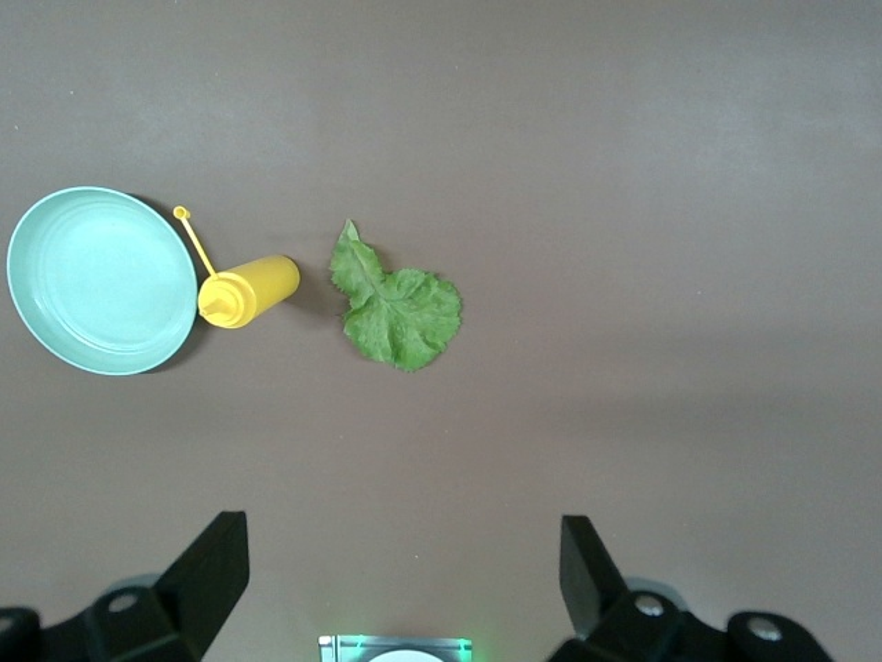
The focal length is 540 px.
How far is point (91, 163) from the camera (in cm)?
54.6
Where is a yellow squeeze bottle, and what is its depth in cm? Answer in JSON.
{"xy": [251, 293], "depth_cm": 43.7}
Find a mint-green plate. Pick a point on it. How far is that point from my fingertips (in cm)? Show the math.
Where the fingertips would meet: at (409, 528), depth ≈ 16.4 cm
Mint-green plate: at (99, 282), depth ≈ 57.2 cm
Ahead = object depth - fingertip depth = 57.2 - 16.4 = 40.8 cm
Right of the fingertips ≈ -36.2 cm
Down from the fingertips ≈ -11.6 cm
Straight-line distance = √(ahead² + right² + down²) = √(40.8² + (-36.2)² + (-11.6)²) = 55.8 cm
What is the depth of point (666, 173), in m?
0.535
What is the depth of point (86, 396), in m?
0.608
